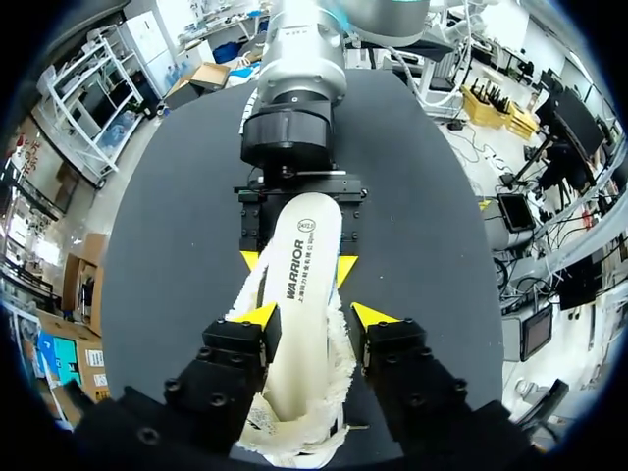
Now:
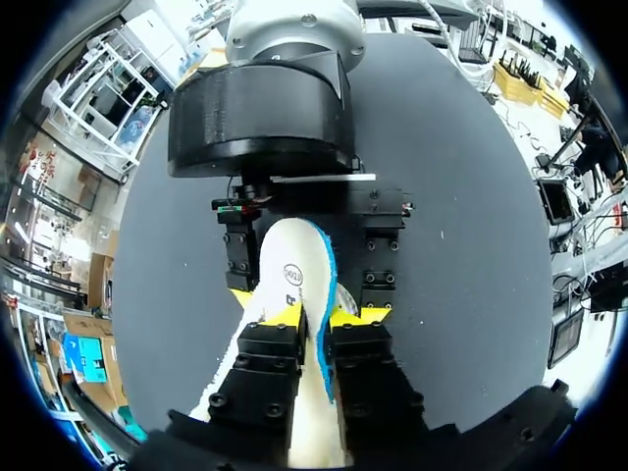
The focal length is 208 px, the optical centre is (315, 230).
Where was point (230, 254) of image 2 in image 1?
[244, 224]
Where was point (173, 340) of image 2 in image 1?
[173, 313]
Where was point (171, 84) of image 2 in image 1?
[156, 92]
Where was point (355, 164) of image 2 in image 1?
[334, 166]
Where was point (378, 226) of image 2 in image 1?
[346, 200]
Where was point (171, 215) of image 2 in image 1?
[178, 205]
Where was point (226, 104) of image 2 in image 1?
[293, 127]
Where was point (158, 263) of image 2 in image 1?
[162, 245]
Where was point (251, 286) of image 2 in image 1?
[260, 246]
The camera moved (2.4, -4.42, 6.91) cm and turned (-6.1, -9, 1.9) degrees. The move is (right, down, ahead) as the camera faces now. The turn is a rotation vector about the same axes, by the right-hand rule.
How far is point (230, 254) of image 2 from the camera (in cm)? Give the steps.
Same point in image 1: (244, 224)
Lens distortion: too large to triangulate
Depth: about 14.4 cm
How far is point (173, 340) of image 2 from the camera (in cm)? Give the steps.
Same point in image 1: (173, 313)
Lens distortion: too large to triangulate
Depth: about 18.4 cm
